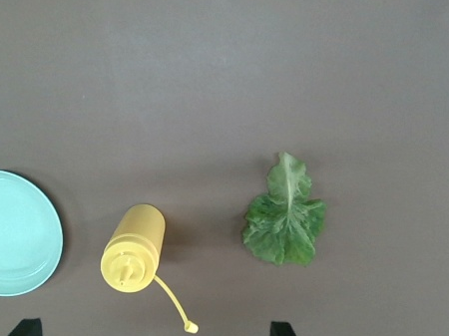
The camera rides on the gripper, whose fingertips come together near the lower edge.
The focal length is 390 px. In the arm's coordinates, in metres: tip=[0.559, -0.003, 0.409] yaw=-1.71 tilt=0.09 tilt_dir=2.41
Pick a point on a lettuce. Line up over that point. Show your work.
Lettuce: pixel (285, 218)
Where the gripper would land: (189, 178)
Offset right in the image ~ 0.139 m
Offset up in the image ~ -0.058 m
Image right, in the arm's axes = (cos(yaw), sin(yaw)) = (cos(-1.71), sin(-1.71)) = (-0.139, -0.990)
Image up, in the arm's axes = (-sin(yaw), cos(yaw)) = (0.990, -0.139)
Move = offset right * image right + offset up * image up = 0.139 * (-0.139, -0.990) + (-0.058) * (0.990, -0.139) = (-0.077, -0.130) m
Target = tip + move = (0.559, -0.003) + (-0.077, -0.130) = (0.482, -0.133) m
Length of the move = sqrt((-0.077)**2 + (-0.130)**2) = 0.151 m
Lined up before moving (within 0.02 m)? 0.151 >= 0.02, so no
